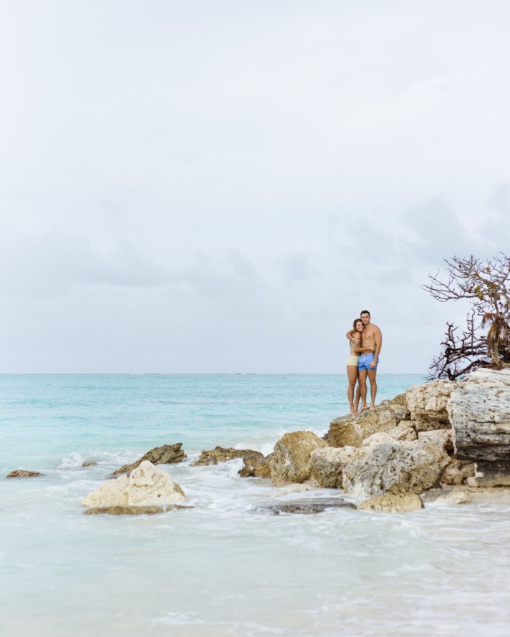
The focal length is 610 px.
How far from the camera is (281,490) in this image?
9.73 m

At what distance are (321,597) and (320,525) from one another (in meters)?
2.49

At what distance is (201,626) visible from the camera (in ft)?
14.6

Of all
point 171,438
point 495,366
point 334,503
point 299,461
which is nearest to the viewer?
point 334,503

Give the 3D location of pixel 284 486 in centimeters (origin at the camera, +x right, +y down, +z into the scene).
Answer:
(50, 282, 1023)

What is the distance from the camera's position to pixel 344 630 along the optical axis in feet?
14.1

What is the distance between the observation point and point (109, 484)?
912 centimetres

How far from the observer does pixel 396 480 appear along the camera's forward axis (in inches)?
342

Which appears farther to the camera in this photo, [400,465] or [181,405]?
[181,405]

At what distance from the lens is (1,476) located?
44.5 ft

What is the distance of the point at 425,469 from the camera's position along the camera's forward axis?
8.73 m

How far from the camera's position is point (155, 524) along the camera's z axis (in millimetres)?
7742

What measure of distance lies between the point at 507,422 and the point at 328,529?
3.26 metres

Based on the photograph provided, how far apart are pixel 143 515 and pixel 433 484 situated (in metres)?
4.13

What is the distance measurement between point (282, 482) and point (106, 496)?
3.04m

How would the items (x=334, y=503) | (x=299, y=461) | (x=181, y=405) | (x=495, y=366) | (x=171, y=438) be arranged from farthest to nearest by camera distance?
(x=181, y=405)
(x=171, y=438)
(x=495, y=366)
(x=299, y=461)
(x=334, y=503)

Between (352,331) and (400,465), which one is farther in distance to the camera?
(352,331)

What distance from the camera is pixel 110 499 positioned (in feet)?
29.2

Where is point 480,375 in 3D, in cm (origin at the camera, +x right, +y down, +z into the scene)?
(364, 92, 984)

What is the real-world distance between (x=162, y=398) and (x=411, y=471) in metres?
40.7

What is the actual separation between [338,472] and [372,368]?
9.62ft

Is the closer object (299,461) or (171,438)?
(299,461)

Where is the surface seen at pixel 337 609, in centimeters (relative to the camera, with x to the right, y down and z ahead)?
(64, 226, 472)
